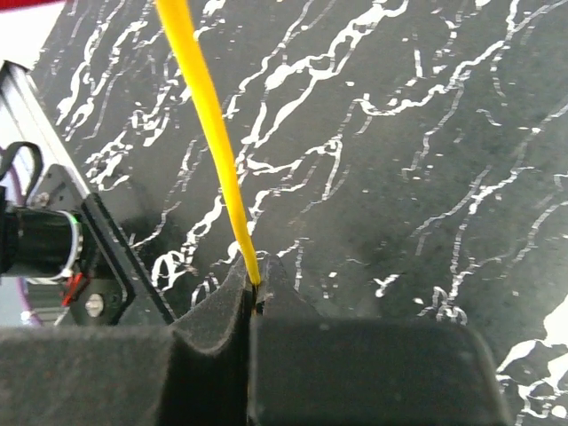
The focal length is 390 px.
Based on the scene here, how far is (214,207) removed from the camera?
0.28 m

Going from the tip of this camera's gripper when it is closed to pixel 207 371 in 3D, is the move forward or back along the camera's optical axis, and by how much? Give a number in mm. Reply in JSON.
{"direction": "back", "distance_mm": 103}

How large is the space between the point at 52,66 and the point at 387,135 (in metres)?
0.43

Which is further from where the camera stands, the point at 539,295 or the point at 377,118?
the point at 377,118

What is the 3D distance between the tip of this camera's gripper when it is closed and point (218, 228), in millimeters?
136

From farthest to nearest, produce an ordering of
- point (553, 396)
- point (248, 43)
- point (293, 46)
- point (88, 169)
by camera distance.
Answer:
point (88, 169) → point (248, 43) → point (293, 46) → point (553, 396)

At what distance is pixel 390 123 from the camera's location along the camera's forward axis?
225mm

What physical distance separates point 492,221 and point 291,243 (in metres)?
0.11

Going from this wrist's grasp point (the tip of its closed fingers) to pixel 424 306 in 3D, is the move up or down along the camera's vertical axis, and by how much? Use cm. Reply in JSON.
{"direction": "down", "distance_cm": 2.9}

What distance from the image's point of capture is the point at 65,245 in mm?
335

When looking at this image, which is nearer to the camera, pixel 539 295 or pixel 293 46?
pixel 539 295

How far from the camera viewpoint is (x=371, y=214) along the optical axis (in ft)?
0.73

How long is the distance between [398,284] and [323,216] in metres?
0.06

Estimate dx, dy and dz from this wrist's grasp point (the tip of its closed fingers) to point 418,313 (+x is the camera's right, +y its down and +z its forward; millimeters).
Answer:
(80, 33, 52)

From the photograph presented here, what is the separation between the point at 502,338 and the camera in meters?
0.18

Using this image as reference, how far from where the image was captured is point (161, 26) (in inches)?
13.99

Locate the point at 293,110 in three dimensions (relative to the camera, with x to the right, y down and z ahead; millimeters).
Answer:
(6, -70, 262)

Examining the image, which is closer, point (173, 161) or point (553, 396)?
point (553, 396)

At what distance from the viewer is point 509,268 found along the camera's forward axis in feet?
0.60

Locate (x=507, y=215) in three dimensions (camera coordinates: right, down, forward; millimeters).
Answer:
(108, 1, 187)

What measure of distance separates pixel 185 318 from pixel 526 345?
0.17 m

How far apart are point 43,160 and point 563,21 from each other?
0.48 m

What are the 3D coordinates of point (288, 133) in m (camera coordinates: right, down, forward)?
(0.003, -0.054, 0.261)

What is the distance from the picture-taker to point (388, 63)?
9.13 inches

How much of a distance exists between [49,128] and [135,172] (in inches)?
7.12

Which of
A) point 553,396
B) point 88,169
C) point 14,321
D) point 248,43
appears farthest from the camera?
point 14,321

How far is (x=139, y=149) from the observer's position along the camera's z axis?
0.34m
